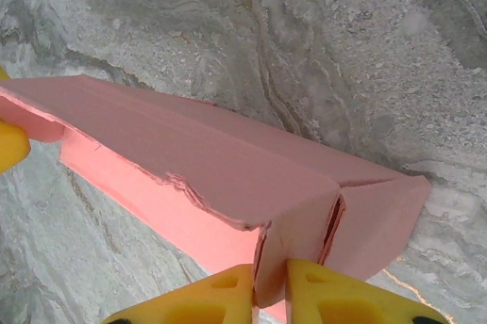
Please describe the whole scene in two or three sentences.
A pink cardboard object with folded panels and a rough, torn-looking edge extends across the view. Yellow gripper fingers meet at its near end, and another yellow part is visible at the left edge. The surface beneath is grey with a veined, stone-like pattern.
pointing at the box seen at (199,157): required horizontal and vertical move
Tell me briefly.
Roughly 2.0cm to the left and 2.4cm up.
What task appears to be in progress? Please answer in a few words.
Handling or folding pink cardboard.
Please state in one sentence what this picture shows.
The picture shows yellow gripper fingers at a folded pink cardboard object on a grey, stone-patterned surface.
Camera-to-box seen at (199,157) range? Tell me briefly.
About 10.2cm.
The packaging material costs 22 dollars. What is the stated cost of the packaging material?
The stated cost is 22 dollars.
